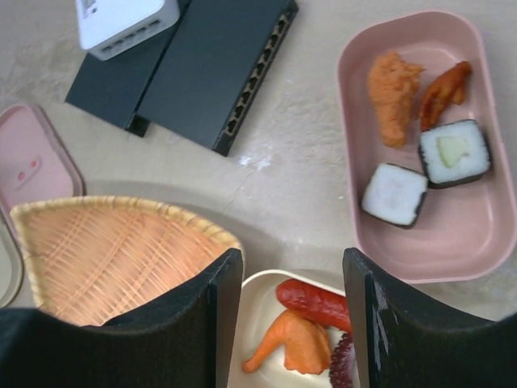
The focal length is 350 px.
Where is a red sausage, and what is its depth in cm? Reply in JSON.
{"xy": [315, 303], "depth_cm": 25.0}
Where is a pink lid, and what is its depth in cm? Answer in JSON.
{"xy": [29, 169], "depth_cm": 40.7}
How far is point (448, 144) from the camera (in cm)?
24.4
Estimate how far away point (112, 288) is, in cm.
33.8
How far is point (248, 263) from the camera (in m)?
0.31
